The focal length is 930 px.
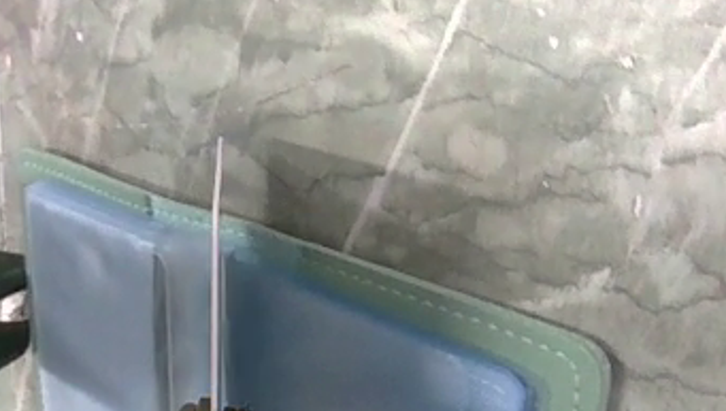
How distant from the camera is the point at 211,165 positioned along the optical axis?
0.182m

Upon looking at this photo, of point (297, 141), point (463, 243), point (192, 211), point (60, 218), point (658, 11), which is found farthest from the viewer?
point (60, 218)

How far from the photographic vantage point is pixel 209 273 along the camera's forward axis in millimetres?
181

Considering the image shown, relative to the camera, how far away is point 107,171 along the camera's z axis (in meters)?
0.209

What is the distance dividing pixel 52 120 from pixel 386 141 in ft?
0.354

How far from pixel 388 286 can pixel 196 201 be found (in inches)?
2.04

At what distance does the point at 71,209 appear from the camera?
21.2 centimetres

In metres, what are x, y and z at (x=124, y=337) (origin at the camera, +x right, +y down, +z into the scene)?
(-0.054, 0.030, 0.204)

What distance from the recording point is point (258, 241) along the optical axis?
0.175 meters

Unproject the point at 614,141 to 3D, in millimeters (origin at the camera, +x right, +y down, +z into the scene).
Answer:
(31, -8, 124)

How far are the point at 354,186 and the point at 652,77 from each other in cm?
5.4

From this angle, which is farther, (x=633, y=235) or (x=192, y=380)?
(x=192, y=380)

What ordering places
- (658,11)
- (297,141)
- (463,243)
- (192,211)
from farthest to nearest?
(192,211) → (297,141) → (463,243) → (658,11)

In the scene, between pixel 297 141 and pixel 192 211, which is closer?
pixel 297 141

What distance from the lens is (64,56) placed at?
213mm

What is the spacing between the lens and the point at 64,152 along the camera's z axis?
221mm

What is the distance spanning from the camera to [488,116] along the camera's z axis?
137 mm

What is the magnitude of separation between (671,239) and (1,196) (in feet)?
0.626

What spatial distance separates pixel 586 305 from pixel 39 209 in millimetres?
145

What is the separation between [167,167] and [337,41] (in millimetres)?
56

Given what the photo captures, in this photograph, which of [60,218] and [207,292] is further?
[60,218]

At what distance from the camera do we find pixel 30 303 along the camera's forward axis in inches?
9.21

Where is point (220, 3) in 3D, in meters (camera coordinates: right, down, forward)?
(-0.027, -0.037, 0.172)
